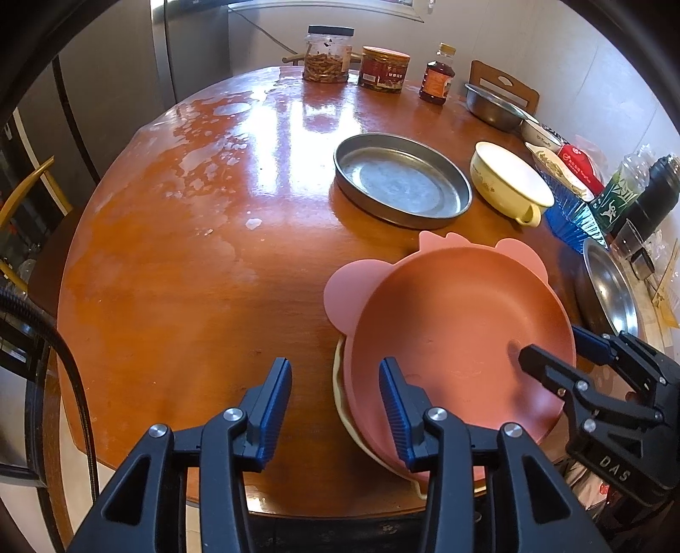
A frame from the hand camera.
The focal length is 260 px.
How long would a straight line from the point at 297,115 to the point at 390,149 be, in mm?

152 millimetres

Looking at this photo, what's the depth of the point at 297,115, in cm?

30.0 centimetres

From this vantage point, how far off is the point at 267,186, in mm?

215 millimetres

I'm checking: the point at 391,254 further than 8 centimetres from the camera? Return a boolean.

true

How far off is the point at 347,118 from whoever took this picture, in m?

0.308 metres

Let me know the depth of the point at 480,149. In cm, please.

22.8 centimetres

